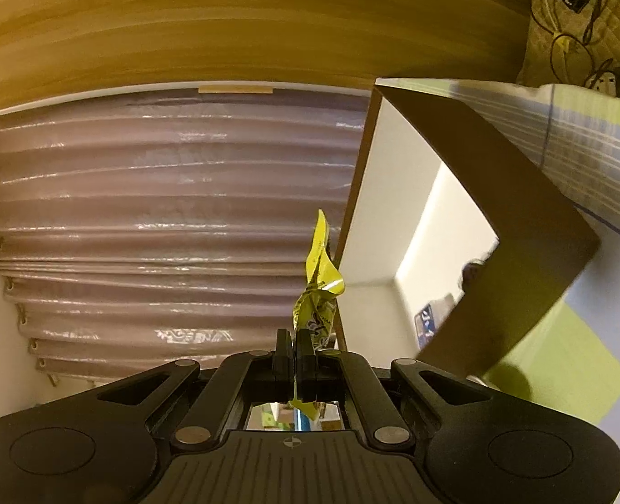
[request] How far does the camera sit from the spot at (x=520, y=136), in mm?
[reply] 268 millimeters
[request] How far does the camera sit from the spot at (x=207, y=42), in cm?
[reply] 54.4 centimeters
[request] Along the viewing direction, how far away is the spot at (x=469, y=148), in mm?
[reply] 236 millimeters
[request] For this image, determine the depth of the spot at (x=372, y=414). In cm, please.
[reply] 6.4 centimeters
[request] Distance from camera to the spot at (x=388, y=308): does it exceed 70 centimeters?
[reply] nope
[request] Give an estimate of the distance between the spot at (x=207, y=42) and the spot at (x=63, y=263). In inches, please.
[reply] 63.1 inches
